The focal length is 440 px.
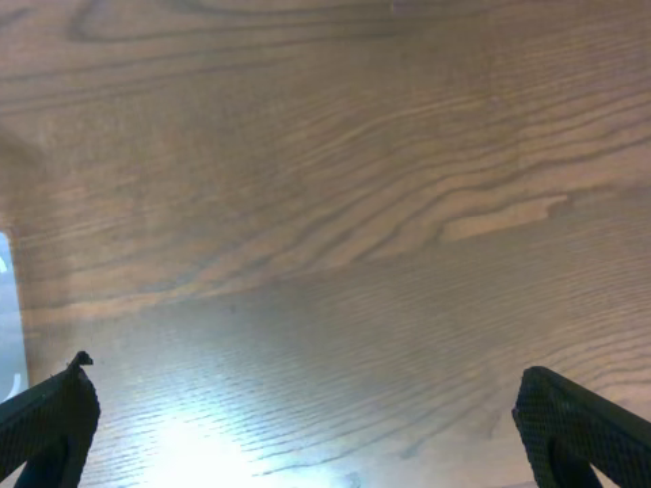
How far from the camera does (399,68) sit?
39.8 cm

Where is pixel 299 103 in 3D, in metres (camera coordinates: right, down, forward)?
(-0.024, -0.125, 0.391)

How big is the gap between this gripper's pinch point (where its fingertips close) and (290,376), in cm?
30.5

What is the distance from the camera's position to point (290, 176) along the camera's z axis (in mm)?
390

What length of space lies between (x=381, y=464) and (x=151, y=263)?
0.270 meters

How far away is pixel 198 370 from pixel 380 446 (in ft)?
0.571

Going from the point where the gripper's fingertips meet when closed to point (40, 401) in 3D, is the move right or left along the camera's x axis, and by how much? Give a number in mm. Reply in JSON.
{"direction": "left", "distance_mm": 45}

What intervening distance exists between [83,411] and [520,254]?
1.266 ft

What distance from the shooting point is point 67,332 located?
376mm

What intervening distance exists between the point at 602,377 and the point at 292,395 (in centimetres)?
27.9

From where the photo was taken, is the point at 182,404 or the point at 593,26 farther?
the point at 593,26

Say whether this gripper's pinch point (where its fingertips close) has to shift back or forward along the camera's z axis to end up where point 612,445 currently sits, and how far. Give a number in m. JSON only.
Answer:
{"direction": "back", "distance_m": 0.026}

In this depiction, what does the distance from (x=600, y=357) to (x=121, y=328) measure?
1.403 ft

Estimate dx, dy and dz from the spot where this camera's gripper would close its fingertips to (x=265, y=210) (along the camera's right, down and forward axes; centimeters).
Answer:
(-4.9, -6.4, 29.4)

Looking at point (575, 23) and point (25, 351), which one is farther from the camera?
point (575, 23)

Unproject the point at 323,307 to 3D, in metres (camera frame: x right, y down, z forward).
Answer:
(-0.002, 0.056, 0.390)

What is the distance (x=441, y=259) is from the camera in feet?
1.305

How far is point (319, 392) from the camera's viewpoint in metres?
0.389

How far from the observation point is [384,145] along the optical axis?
0.396 meters

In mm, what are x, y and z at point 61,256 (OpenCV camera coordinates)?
(-234, 11, 376)

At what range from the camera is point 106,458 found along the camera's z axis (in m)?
0.376

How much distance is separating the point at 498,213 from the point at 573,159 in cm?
8.5

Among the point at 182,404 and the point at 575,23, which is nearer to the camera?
the point at 182,404

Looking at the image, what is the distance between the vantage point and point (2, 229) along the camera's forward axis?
1.228 ft

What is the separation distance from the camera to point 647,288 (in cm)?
40.9
